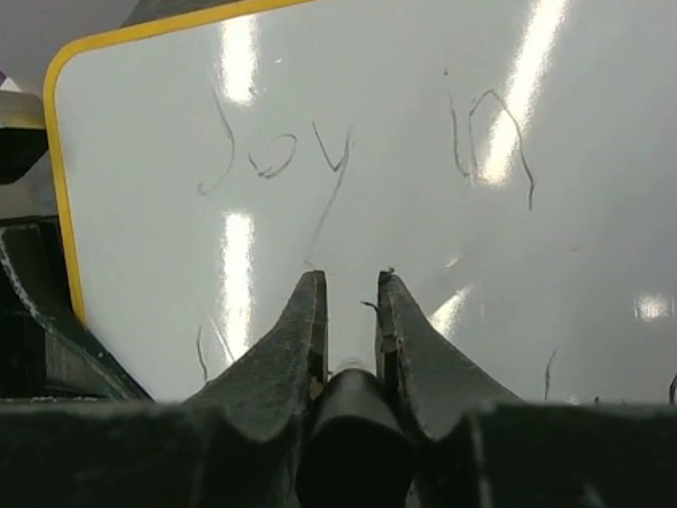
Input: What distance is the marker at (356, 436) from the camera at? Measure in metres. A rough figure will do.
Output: The camera is 0.09m from the marker at (356, 436).
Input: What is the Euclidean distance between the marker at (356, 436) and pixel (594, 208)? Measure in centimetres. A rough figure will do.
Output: About 15cm apart.
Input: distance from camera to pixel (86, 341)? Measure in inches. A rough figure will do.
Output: Estimated at 11in.
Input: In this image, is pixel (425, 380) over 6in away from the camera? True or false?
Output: false
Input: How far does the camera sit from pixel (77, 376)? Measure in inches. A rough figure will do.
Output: 11in or so.
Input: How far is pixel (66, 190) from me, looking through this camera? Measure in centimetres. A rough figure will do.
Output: The camera is 29cm from pixel (66, 190).
